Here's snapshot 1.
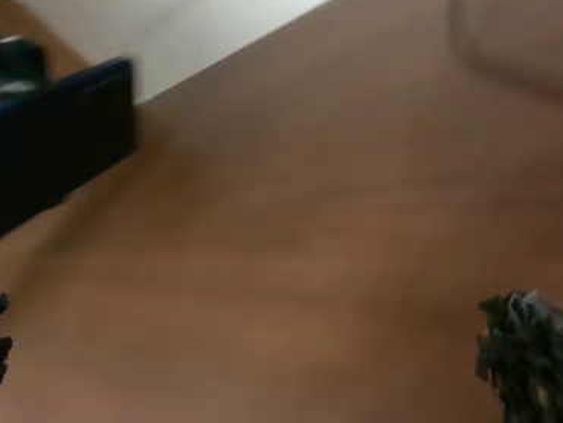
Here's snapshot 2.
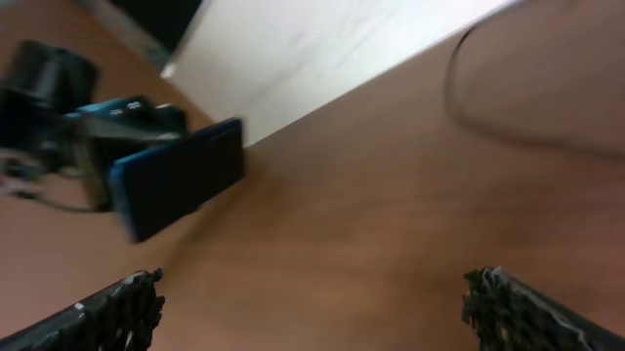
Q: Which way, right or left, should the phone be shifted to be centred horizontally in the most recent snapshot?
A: right
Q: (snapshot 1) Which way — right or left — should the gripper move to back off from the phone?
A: right
